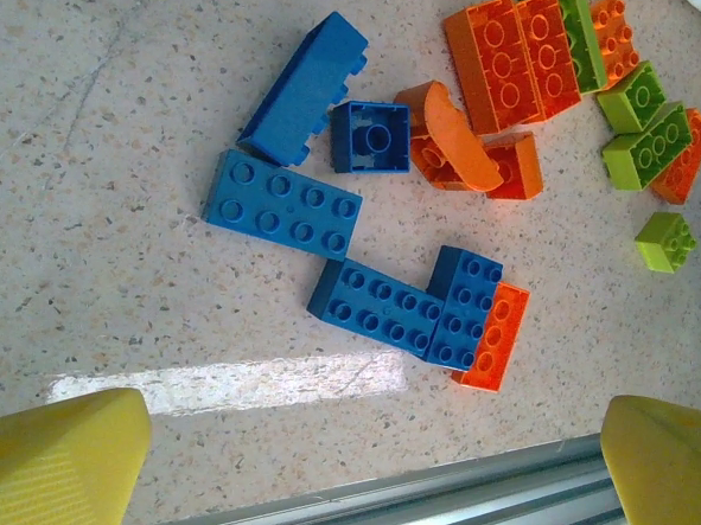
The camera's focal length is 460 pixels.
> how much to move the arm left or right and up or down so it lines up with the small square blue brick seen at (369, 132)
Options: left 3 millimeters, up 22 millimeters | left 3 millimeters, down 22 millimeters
left 3 millimeters, up 22 millimeters
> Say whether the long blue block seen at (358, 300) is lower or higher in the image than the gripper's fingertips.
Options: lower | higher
higher
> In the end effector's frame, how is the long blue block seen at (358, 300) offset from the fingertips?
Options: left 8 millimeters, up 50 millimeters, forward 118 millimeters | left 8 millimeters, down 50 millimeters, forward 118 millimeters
left 8 millimeters, down 50 millimeters, forward 118 millimeters
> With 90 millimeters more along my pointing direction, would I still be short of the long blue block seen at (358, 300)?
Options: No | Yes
Yes
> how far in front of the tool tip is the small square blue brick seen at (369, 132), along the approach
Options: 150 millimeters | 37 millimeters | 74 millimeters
150 millimeters
